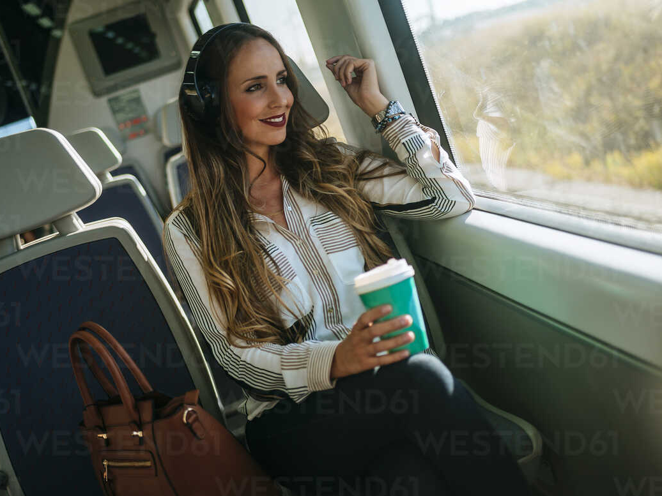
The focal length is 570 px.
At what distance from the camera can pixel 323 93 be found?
2042mm

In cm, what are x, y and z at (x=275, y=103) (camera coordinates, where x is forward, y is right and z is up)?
(141, -14, 35)

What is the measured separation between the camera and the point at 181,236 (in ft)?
4.33

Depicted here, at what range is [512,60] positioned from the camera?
48.0 inches

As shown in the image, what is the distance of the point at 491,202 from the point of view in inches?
55.9

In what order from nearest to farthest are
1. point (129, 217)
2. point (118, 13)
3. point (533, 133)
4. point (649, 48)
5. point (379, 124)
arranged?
point (649, 48) → point (533, 133) → point (379, 124) → point (129, 217) → point (118, 13)

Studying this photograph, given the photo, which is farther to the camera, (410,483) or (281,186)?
(281,186)

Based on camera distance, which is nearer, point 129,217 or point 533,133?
point 533,133

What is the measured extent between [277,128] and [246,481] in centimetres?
81

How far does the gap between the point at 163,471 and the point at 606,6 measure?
1114mm

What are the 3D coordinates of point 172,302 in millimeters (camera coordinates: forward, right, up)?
(1423, -390, -134)

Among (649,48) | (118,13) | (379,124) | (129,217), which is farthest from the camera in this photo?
(118,13)

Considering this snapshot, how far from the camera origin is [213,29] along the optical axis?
4.71ft

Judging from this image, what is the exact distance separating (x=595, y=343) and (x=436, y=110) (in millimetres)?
843

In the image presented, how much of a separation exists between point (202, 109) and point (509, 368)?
979 millimetres

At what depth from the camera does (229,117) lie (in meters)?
1.42

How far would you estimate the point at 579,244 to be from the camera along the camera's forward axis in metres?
1.03

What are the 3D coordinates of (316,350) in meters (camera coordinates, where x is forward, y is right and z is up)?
(1.11, -0.03, -0.20)

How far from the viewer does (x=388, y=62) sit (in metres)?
1.60

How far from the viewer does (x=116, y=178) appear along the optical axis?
9.17 ft

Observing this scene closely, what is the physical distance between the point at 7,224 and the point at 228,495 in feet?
2.61

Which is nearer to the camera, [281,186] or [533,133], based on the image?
[533,133]

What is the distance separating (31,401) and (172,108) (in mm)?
2722
